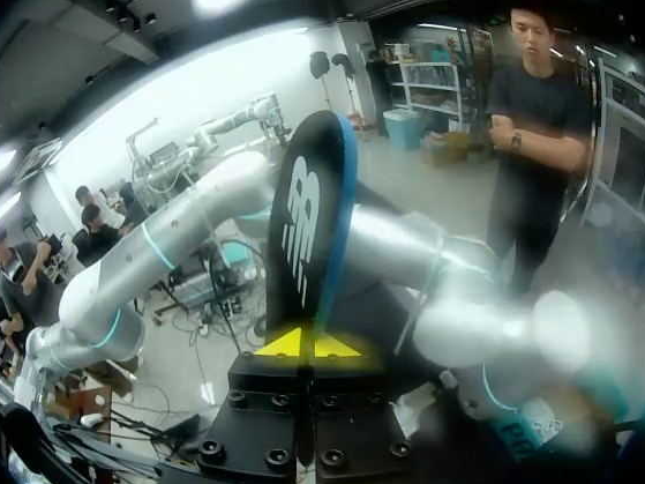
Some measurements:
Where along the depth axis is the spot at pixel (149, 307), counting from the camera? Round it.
2.1 metres
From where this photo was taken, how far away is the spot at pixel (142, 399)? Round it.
1.3 metres
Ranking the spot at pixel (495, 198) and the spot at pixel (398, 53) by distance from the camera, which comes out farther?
The spot at pixel (398, 53)
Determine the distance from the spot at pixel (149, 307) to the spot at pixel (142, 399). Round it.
1.1 metres
